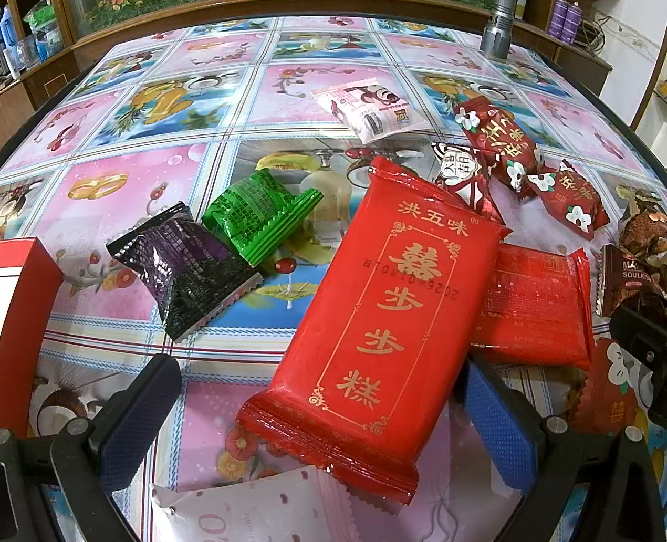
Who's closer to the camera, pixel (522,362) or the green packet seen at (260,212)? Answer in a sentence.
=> Pixel (522,362) is the nearer one.
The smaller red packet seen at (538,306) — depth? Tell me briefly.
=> About 11.1 centimetres from the camera.
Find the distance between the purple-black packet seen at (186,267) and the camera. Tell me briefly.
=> Looks like 12.0 centimetres.
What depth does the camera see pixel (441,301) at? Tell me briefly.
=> 10.0 centimetres from the camera.
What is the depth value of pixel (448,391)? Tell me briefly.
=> 9.0 centimetres.
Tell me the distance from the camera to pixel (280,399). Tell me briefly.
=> About 9.1 centimetres.
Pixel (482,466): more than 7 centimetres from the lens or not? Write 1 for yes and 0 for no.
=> 1
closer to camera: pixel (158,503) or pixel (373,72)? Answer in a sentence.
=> I'd say pixel (158,503).
